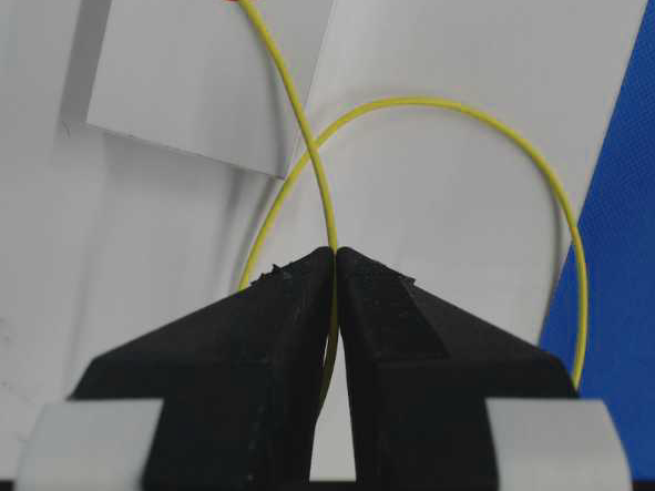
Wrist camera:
Relative to the camera, pixel (491,214) sits at a depth of 21.4 cm.
Pixel (178,73) lies at roughly 18.1 cm from the camera.
Pixel (422,257) lies at a distance from pixel (178,73) of about 9.0 cm.
The z-distance from the camera to pixel (472,246) is 21.6 cm.
From the lens, pixel (354,106) is about 20.5 cm away.
Looking through the camera, pixel (422,257) is about 21.6 cm away.
Pixel (625,80) appears at a camera distance of 21.3 cm.
The distance between the lens and pixel (642,154) is 21.8 cm.
